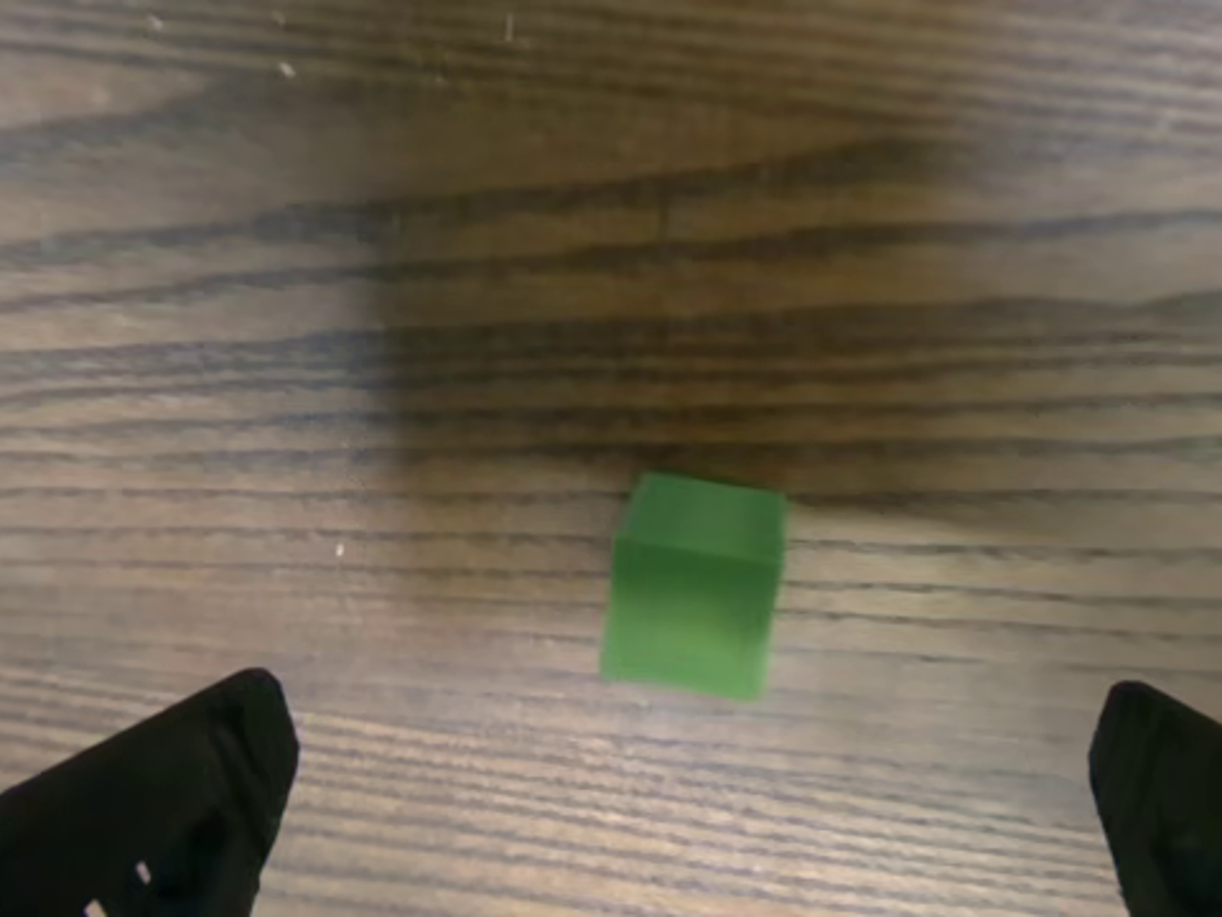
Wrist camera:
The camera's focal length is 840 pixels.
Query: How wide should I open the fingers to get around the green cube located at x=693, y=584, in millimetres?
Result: around 24 mm
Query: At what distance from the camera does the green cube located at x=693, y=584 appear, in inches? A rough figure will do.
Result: around 5 in
